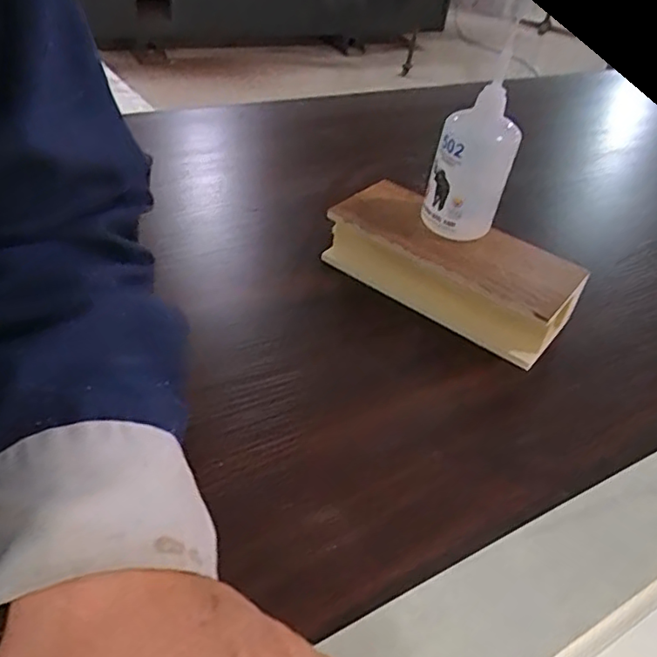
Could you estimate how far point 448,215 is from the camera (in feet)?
1.304

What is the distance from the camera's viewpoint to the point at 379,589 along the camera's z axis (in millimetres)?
263

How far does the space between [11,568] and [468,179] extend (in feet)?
1.113

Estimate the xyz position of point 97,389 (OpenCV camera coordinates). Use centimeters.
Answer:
(-9.1, 2.4, 24.3)

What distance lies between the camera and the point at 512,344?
1.253 feet

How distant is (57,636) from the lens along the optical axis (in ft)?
0.581

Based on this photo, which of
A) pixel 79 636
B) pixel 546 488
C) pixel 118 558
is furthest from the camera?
pixel 546 488

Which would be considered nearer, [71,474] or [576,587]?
[71,474]

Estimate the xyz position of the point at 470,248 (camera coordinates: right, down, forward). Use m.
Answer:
(0.095, -0.053, 0.412)

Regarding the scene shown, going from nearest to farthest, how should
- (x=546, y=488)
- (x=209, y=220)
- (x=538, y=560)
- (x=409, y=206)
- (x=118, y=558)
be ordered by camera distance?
(x=118, y=558)
(x=538, y=560)
(x=546, y=488)
(x=409, y=206)
(x=209, y=220)

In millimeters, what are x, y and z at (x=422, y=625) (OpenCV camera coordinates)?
(38, 121, 252)

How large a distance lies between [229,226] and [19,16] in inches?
28.46

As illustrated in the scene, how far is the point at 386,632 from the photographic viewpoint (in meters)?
0.248

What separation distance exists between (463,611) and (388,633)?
3.6 cm

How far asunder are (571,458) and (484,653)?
12.1 cm

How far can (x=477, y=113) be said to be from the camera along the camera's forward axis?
1.316ft

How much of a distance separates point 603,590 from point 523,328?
0.499ft

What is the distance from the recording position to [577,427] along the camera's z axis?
0.350 m

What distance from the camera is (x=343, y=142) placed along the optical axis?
723 millimetres

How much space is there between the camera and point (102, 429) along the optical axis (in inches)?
9.00

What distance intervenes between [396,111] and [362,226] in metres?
0.251

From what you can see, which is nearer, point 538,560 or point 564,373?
point 538,560
